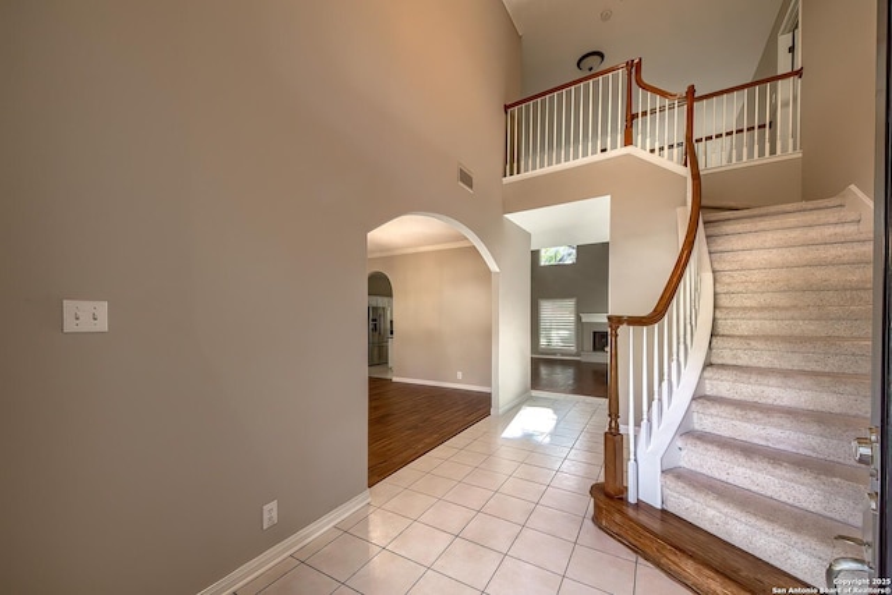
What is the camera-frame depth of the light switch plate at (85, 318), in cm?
120.3
